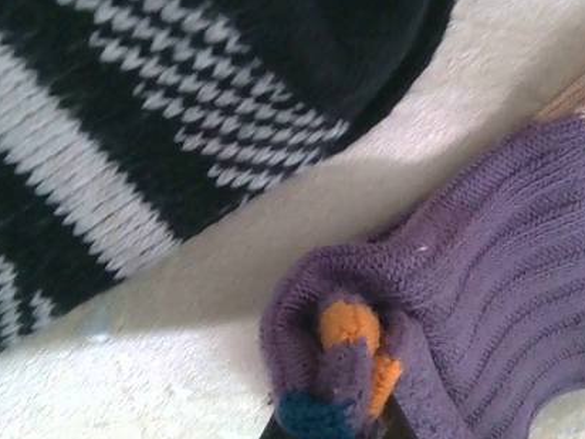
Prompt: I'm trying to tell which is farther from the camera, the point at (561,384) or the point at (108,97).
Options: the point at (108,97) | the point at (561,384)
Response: the point at (561,384)

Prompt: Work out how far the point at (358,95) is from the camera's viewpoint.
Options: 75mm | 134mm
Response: 75mm

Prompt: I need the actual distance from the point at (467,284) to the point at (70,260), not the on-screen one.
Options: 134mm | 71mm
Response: 71mm

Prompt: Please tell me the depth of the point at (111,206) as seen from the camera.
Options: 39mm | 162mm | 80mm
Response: 80mm

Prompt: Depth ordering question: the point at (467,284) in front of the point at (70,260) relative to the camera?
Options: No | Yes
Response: No

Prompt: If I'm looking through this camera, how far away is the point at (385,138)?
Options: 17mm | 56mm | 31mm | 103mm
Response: 103mm

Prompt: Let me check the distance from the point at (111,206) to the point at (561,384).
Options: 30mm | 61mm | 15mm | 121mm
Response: 121mm

